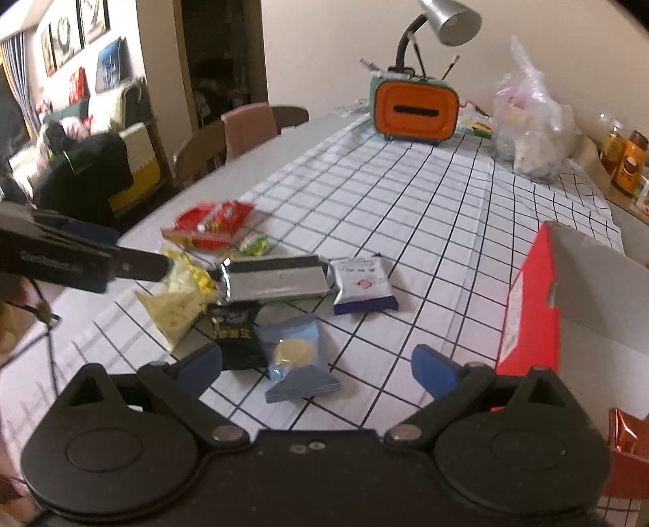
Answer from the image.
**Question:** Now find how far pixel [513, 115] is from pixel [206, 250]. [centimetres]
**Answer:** Looks like 63.9 cm.

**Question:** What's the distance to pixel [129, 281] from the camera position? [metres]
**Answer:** I'd say 0.339 m.

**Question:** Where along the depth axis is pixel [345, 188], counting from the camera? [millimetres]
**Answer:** The camera is 472 mm from pixel [345, 188].

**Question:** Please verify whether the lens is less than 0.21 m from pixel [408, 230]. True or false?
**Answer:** False

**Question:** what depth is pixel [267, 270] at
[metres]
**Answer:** Maybe 0.296 m.

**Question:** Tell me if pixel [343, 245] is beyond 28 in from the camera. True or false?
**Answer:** False

